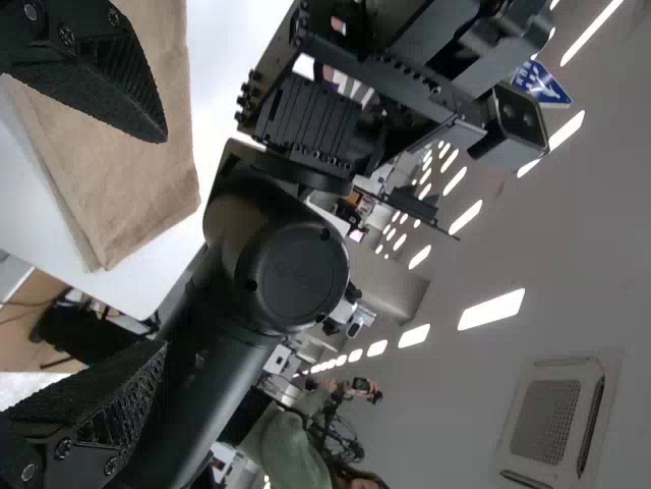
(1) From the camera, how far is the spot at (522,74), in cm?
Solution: roughly 309.8 cm
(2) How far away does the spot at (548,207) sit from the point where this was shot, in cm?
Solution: roughly 422.6 cm
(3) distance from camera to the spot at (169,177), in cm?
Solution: roughly 47.6 cm
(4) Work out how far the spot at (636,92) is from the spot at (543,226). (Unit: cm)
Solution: roughly 148.3 cm
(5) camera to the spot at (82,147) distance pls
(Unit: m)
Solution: roughly 0.333 m
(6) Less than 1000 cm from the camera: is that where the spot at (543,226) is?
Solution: yes
